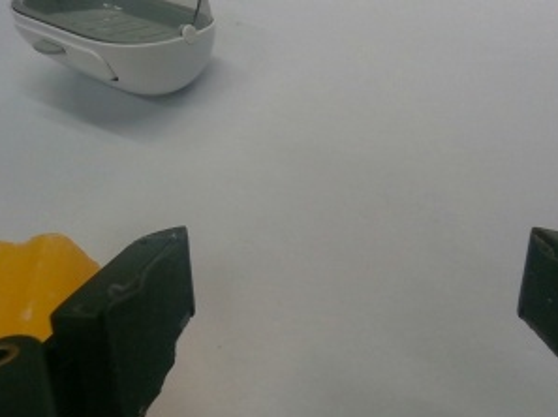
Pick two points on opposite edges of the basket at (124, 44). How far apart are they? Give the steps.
Real span ≈ 10.4 cm
Opposite edges: (32, 47), (211, 47)
Span in pixels = 211 − 32 = 179 px
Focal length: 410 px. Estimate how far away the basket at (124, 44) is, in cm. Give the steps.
Depth = focal length × real span / span in pixels = 410 × 10.4 / 179 = 23.8 cm
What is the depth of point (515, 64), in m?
0.277
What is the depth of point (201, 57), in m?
0.258
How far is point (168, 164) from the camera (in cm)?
24.4
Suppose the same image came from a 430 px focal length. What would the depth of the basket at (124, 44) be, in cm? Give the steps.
Depth = focal length × real span / span in pixels = 430 × 10.4 / 179 = 25.0 cm
